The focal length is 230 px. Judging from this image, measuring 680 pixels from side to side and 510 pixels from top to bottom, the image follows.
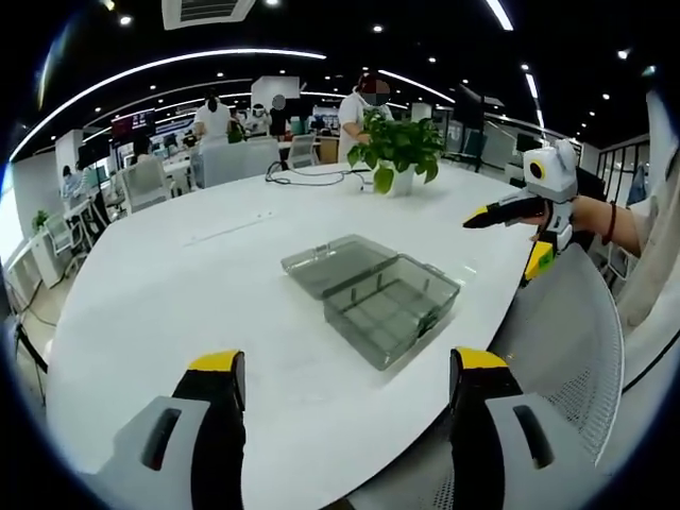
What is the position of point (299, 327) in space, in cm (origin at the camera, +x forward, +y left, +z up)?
(27.7, 6.0, -9.6)

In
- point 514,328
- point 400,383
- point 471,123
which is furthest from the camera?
point 471,123

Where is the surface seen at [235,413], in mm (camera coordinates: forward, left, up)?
(65, 44, -64)

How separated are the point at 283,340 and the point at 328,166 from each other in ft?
3.823

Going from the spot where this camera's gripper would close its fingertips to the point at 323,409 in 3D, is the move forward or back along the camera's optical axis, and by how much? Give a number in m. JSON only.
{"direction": "forward", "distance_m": 0.069}

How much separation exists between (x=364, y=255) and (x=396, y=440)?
28.0 cm

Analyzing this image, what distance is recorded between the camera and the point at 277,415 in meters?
0.173

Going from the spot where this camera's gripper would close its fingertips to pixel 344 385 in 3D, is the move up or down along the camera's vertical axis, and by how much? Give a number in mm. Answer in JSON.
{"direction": "down", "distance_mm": 81}

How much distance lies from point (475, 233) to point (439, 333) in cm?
39.2

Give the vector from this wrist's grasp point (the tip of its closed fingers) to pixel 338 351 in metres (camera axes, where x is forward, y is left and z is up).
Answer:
(0.134, 0.012, -0.057)

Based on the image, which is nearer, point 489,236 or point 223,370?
point 223,370

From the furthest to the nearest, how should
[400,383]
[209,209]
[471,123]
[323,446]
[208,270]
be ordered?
[471,123] > [209,209] > [208,270] > [400,383] > [323,446]

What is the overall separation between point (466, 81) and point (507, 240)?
5.520m

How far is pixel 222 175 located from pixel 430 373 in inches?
48.06

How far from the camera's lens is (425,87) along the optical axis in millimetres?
4124

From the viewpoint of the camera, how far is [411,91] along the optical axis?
4366 mm

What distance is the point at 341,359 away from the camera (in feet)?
0.784

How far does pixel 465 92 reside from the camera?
56.39 inches

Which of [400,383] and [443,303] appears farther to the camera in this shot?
[443,303]

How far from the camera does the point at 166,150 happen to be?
383.6 cm

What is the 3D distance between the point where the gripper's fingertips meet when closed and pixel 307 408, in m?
0.126

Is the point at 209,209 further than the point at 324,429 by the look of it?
Yes

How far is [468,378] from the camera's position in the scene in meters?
0.074

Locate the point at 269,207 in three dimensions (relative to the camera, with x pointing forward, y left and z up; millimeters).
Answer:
(647, 232, 142)

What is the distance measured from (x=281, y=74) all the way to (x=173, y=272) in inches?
231.87

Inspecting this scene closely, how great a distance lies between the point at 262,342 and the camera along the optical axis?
0.826ft

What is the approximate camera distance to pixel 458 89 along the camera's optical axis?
4.695ft
